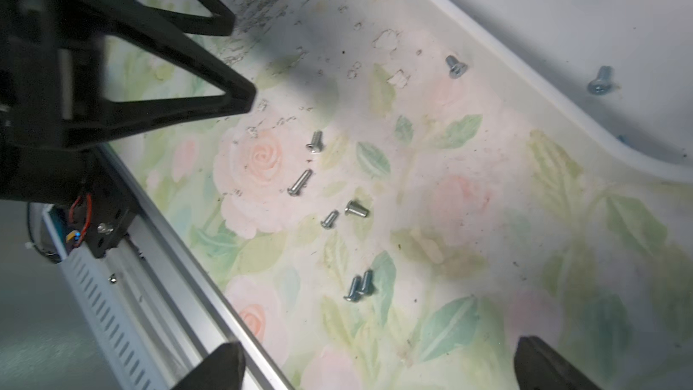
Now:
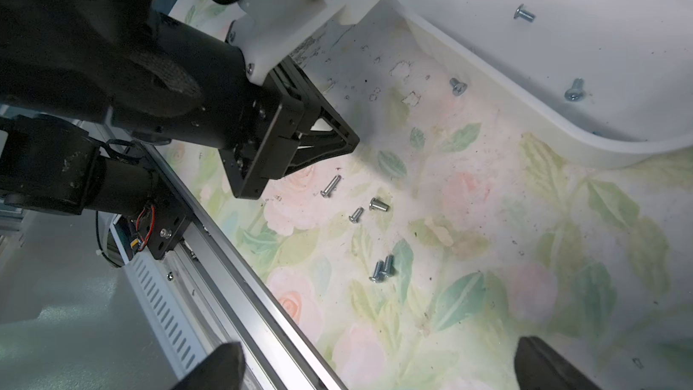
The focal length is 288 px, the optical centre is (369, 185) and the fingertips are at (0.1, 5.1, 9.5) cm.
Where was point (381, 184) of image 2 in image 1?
[359, 183]
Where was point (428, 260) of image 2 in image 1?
[413, 279]
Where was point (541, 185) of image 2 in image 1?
[551, 197]
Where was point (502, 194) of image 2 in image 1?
[503, 205]
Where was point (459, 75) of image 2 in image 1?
[457, 51]
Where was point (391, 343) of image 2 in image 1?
[368, 372]
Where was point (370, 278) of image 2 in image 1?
[344, 297]
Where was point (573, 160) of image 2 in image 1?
[591, 169]
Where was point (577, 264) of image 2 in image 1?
[589, 295]
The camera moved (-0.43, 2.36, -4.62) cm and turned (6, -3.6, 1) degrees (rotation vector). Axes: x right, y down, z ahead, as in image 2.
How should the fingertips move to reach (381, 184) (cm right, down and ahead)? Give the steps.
Match in image 1: (359, 183)
Lens distortion: small
With the camera's turn undone = (359, 183) rotated by (-6, 3.6, -1) degrees = (377, 213)
Disparity in y = 213 − 184 = 29 px
Pixels from centre = 213 − 185 = 28 px
Depth = (focal length × move down − pixels from centre × move ahead) / disparity = (288 × 2.36 − 28 × (-4.62)) / 29 = (679.68 − (-129.36)) / 29 = 809.04 / 29 = 27.9 cm
Right of the camera = (x − centre x) × depth / focal length = (381 − 369) × 27.9 / 288 = 1.2 cm
Down from the camera = (y − centre y) × depth / focal length = (184 − 185) × 27.9 / 288 = -0.1 cm
From the fingertips = (right, down, depth) − fingertips = (1.2, -0.1, 27.9) − (0.1, 5.1, 9.5) = (1.1, -5.2, 18.4) cm
Between the fingers? no
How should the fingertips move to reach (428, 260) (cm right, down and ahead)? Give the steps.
Match in image 1: (413, 279)
Lens distortion: small
With the camera's turn undone = (413, 279) rotated by (-6, 3.6, -1) degrees = (436, 314)
Disparity in y = 314 − 260 = 54 px
Pixels from centre = 314 − 185 = 129 px
Depth = (focal length × move down − pixels from centre × move ahead) / disparity = (288 × 2.36 − 129 × (-4.62)) / 54 = (679.68 − (-595.98)) / 54 = 1275.66 / 54 = 23.6 cm
Right of the camera ≈ 4.8 cm
Down from the camera ≈ 5.8 cm
From the fingertips = (right, down, depth) − fingertips = (4.8, 5.8, 23.6) − (0.1, 5.1, 9.5) = (4.7, 0.7, 14.1) cm
Between the fingers? no
